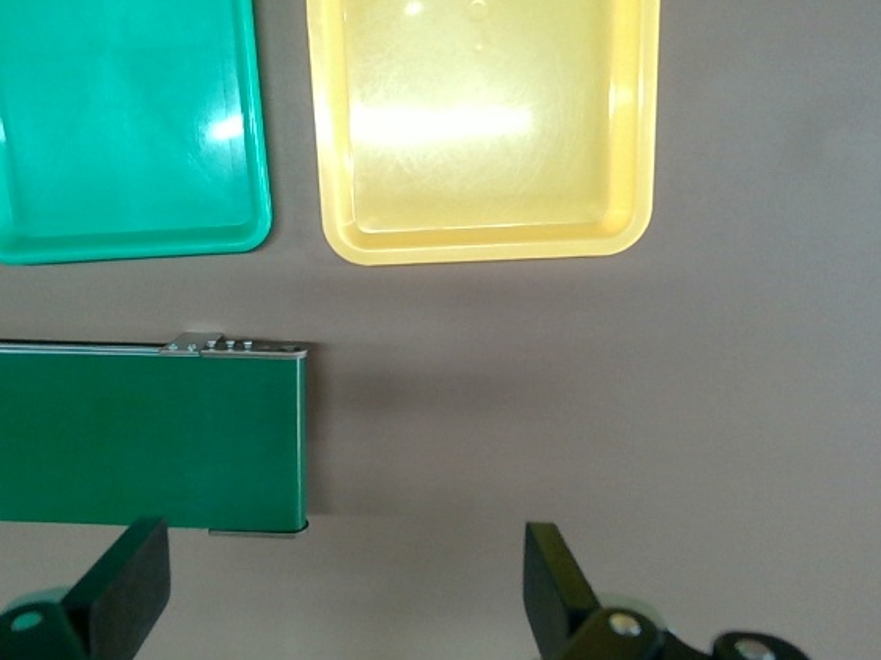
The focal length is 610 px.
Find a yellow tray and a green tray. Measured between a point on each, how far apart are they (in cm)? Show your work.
Yellow tray: pixel (484, 68), depth ≈ 48.5 cm
Green tray: pixel (97, 57), depth ≈ 49.2 cm
Gap in the image plane ≈ 31.5 cm
Depth gap = 49.2 - 48.5 = 0.7 cm
Total distance = sqrt(gap in the image plane^2 + depth gap^2) = sqrt(31.5^2 + 0.7^2) = 31.5 cm
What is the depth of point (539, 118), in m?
0.492
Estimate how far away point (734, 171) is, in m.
0.495
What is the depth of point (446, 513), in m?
0.568
